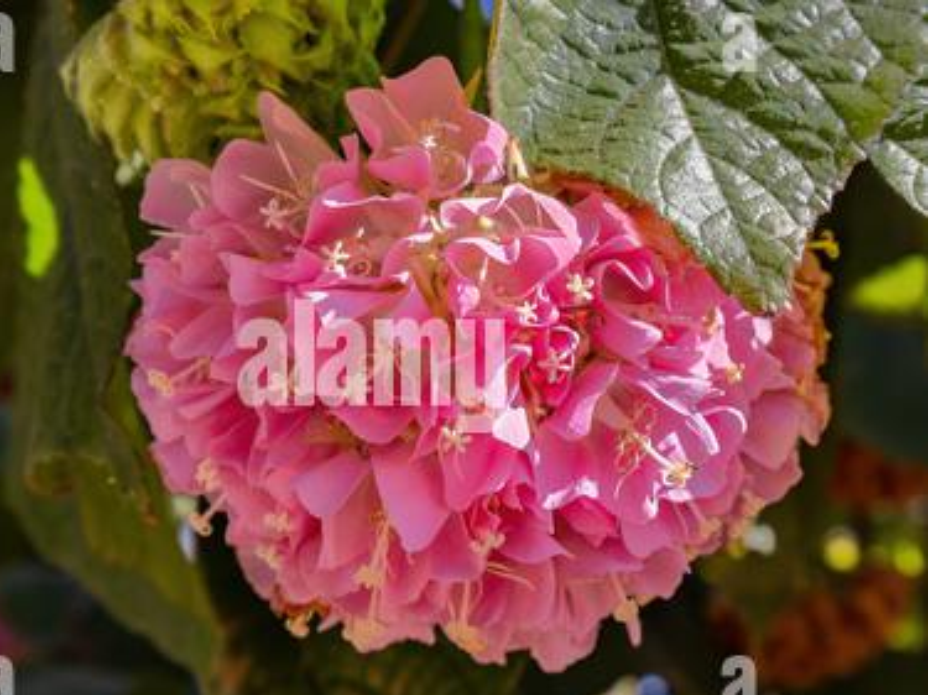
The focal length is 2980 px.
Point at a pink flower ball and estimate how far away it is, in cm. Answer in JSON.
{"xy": [461, 476], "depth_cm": 51.6}
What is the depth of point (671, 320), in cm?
52.6
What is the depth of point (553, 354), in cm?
51.9
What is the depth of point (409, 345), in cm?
51.1
